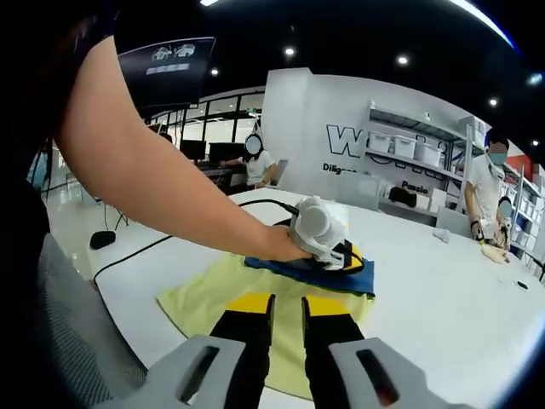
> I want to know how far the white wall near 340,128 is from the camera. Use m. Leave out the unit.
2.43
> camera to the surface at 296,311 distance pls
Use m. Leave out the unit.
0.27
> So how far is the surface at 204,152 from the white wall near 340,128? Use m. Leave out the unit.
2.29
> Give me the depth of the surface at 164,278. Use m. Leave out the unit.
0.29
